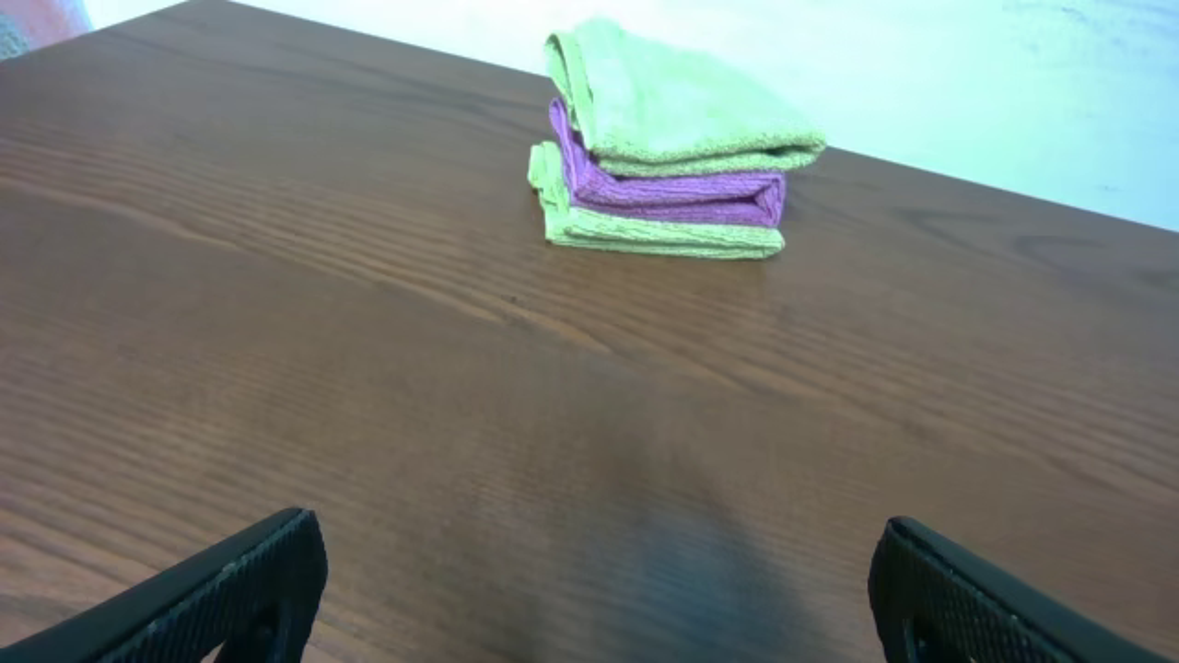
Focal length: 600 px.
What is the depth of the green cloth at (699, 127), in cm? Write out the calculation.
Physical span ≈ 16.5 cm
Edges: (550, 77), (805, 163)
Span in pixels = √((805 - 550)² + (163 - 77)²) = 269 px
Depth = focal length × physical span / span in pixels = 600 × 16.5 / 269 = 36.8 cm
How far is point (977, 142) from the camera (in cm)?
55.2
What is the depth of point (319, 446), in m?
0.258
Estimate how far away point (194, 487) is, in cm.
23.6
